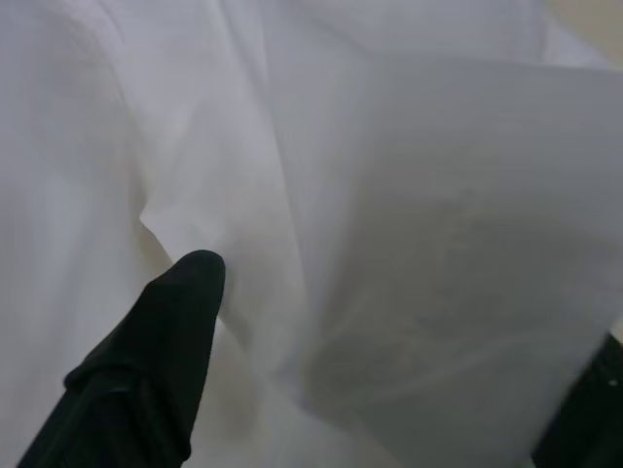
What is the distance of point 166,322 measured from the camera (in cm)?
6.4

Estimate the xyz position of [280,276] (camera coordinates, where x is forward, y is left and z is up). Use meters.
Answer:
(0.096, 0.007, -0.010)

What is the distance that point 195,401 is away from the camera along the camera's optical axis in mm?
82

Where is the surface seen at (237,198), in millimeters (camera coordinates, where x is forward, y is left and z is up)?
(104, 20, 10)

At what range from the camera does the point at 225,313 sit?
0.096m

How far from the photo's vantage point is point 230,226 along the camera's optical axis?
10.3 centimetres

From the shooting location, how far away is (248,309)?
0.312ft

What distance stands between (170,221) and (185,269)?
32 millimetres

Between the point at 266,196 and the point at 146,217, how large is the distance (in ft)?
0.124

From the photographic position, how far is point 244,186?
0.341 ft

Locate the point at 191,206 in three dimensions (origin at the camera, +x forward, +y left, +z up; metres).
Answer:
(0.108, 0.033, 0.008)

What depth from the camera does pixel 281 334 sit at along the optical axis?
3.60 inches

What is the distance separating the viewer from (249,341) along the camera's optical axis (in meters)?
0.093

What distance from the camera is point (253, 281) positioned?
9.7 centimetres
